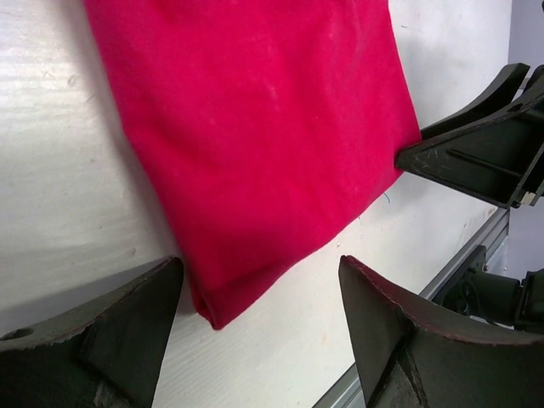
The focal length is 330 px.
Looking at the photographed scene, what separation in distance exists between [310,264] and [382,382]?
127 mm

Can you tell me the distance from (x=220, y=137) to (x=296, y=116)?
5.1cm

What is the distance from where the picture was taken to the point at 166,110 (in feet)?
0.408

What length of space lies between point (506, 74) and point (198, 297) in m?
0.279

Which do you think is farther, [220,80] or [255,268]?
[255,268]

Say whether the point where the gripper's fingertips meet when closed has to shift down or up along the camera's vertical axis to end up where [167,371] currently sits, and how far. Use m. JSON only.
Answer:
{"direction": "down", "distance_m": 0.051}

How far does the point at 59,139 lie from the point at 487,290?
1.581 ft

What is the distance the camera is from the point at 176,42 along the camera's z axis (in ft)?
0.415

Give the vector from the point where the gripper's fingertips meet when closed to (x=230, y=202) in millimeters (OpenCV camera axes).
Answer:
(-13, -26, 1)

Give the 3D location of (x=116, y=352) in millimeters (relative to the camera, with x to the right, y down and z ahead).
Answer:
(-43, 39, 88)

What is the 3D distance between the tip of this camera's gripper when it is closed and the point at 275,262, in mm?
23

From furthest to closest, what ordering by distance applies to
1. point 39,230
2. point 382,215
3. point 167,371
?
point 382,215 → point 167,371 → point 39,230

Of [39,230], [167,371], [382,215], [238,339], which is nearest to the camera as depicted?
[39,230]

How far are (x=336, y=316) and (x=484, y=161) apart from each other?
151 mm

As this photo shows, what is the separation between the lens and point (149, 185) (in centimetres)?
13.5

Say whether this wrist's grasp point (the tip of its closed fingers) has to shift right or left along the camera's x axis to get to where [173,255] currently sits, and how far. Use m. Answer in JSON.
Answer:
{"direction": "left", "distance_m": 0.038}

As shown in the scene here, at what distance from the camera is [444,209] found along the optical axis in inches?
15.57

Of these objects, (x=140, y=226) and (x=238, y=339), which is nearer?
(x=140, y=226)

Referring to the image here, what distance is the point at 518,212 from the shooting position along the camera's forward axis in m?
0.657

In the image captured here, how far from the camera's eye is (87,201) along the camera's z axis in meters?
0.118

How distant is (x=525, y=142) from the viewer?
0.703ft

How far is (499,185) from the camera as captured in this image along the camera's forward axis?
22.3 cm

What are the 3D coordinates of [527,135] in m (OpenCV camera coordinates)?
(0.163, -0.046, 0.214)

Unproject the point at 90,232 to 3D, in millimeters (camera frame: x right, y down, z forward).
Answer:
(-68, 9, 120)

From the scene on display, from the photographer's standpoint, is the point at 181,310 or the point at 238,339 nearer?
the point at 181,310

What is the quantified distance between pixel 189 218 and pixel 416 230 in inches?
10.59

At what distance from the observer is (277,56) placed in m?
0.162
